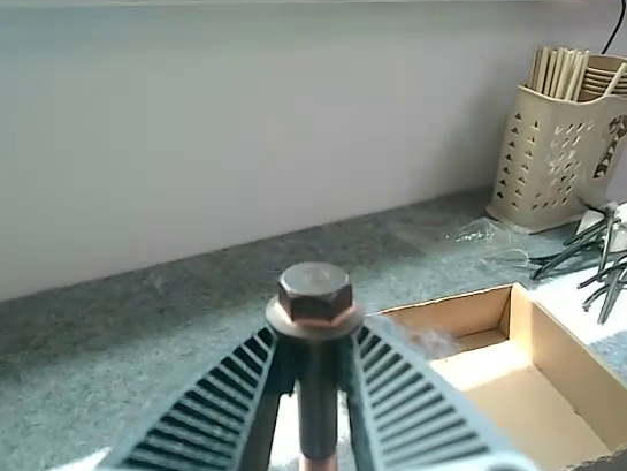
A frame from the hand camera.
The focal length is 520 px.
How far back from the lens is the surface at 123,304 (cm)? 46.7cm
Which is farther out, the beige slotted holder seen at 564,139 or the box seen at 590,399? The beige slotted holder
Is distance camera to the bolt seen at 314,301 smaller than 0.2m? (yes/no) Yes
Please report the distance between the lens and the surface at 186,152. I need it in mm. 481mm
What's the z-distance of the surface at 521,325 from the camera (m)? 0.427m
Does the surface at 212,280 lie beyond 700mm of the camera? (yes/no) No
